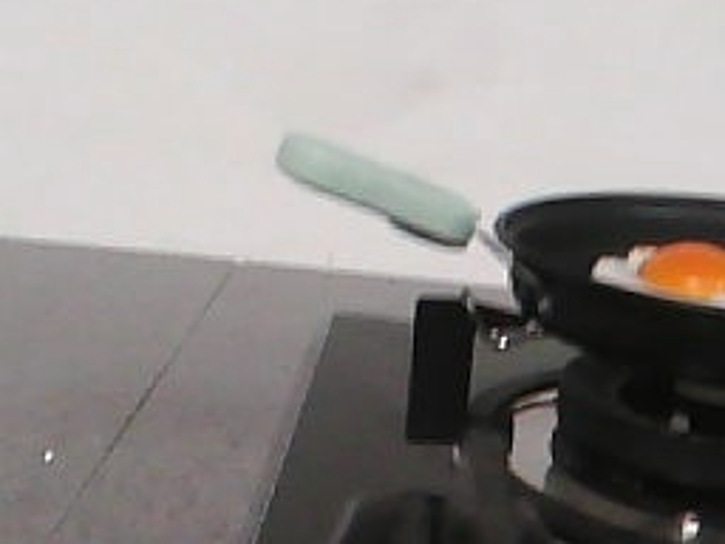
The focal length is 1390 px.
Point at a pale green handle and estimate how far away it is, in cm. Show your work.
Location: (426, 208)
Edges: (278, 150), (475, 229)
Size in pixels = sqrt((475 - 278)^2 + (229 - 150)^2) = 212 px
Physical size ≈ 6.3 cm
Distance from the camera = focal length * physical size / size in pixels = 1390 * 6.3 / 212 = 41.3 cm
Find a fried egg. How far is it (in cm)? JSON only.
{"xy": [689, 270], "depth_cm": 46.6}
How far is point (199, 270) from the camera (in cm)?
72.2
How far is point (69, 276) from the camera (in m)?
0.694
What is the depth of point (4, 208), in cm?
74.9
